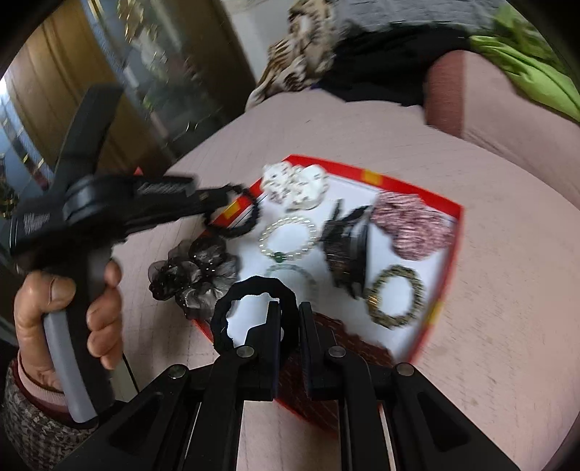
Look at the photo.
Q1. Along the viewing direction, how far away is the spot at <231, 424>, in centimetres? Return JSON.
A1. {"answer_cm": 4.6}

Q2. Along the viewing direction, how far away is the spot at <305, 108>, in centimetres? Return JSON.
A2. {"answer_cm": 50.2}

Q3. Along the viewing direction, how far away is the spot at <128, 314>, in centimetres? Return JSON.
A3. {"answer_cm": 27.2}

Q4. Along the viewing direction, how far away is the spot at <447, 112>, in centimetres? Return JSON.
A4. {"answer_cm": 32.4}

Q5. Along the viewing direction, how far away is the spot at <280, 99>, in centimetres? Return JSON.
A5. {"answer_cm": 59.9}

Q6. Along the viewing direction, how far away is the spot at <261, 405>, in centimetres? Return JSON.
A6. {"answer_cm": 16.3}

